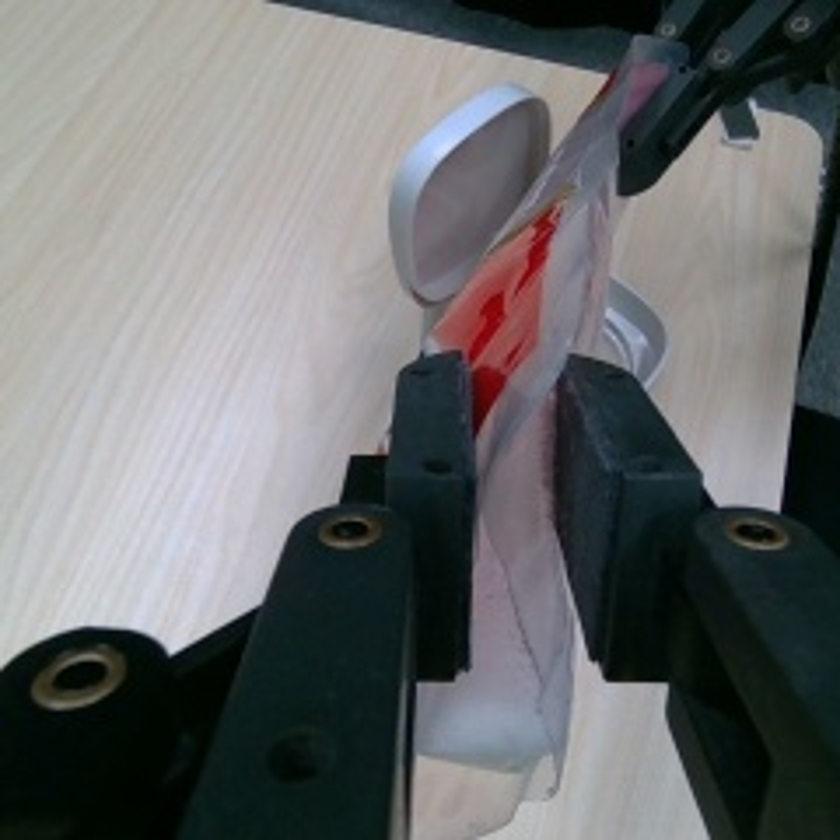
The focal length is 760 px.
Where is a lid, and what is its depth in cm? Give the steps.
Position in the image: (474, 162)
Edge pixels: (400, 271), (523, 88)
Size in pixels = √((523 - 400)² + (271 - 88)²) = 220 px
Actual size ≈ 7.5 cm
Distance = focal length × actual size / size in pixels = 760 × 7.5 / 220 = 25.9 cm
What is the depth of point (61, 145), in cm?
48.4
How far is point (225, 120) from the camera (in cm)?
49.5
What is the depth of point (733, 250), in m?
0.455
